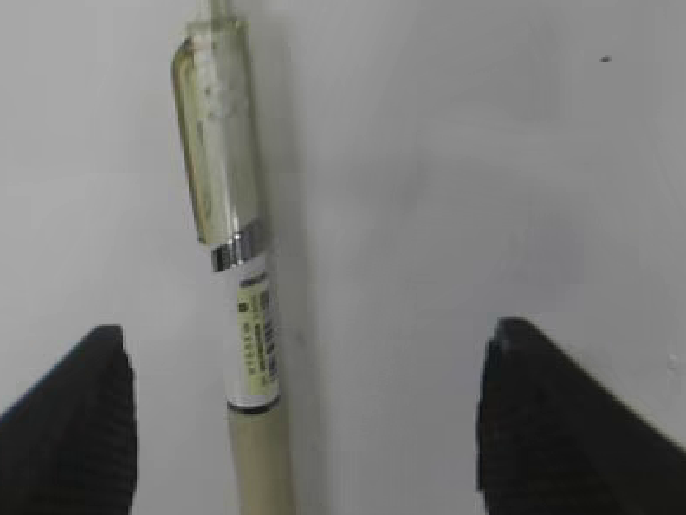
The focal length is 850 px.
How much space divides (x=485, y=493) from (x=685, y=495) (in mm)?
44

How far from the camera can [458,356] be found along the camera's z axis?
0.616 feet

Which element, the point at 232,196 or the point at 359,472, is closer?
the point at 232,196

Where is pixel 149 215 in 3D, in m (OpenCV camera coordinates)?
(-0.043, -0.009, 0.187)

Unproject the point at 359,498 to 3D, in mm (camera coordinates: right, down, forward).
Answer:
(4, 55, 204)

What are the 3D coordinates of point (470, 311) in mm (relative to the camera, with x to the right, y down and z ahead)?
(27, 11, 184)

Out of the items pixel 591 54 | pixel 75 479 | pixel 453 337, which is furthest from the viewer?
pixel 453 337

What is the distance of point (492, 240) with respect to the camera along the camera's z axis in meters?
0.177

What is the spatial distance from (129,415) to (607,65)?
10.9cm

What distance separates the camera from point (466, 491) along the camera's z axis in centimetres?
19.9

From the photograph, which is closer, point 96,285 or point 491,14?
point 491,14

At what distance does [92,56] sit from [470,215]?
0.087m

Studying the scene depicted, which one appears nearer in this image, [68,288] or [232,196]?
[232,196]

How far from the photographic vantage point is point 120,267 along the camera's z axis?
193mm

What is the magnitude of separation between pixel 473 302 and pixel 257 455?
5.9cm

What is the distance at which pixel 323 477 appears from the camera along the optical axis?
20.4 centimetres

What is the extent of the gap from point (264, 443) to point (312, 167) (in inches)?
2.47

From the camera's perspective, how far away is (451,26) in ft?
0.538

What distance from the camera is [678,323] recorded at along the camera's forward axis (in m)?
0.178

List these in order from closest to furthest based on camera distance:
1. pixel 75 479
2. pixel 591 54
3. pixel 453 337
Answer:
pixel 75 479, pixel 591 54, pixel 453 337

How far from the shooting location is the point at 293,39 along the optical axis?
16.9 centimetres

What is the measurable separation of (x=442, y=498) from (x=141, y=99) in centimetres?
11.2

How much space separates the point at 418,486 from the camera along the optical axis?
201 millimetres
